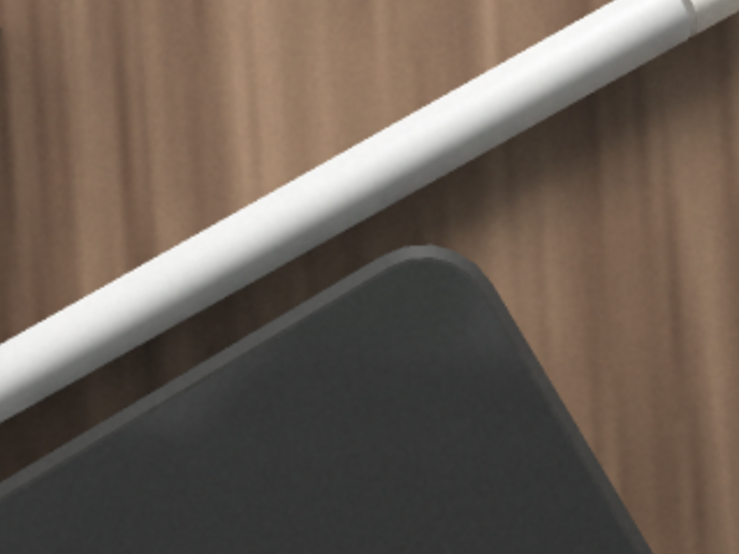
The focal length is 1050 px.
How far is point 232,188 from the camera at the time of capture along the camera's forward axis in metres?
0.132

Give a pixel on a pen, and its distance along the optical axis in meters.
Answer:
[339,193], 0.124 meters

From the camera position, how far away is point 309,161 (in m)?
0.132

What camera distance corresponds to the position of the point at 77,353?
0.123 meters

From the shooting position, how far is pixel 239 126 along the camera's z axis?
0.433ft

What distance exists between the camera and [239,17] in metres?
0.132
